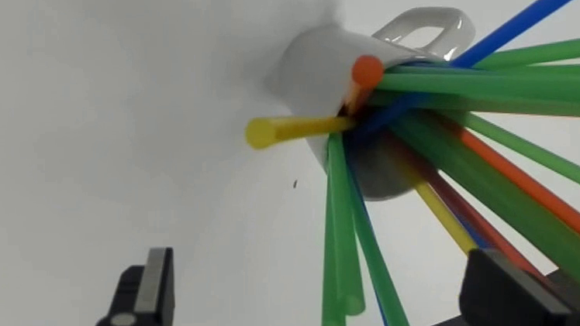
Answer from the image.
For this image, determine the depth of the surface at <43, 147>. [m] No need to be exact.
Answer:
0.34 metres
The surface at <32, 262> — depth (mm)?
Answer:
377 millimetres
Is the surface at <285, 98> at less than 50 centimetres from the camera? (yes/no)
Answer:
yes
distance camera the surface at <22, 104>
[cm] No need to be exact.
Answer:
32 centimetres
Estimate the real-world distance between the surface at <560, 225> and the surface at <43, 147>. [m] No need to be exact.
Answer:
0.30 metres
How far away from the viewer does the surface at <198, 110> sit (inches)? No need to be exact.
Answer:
15 inches
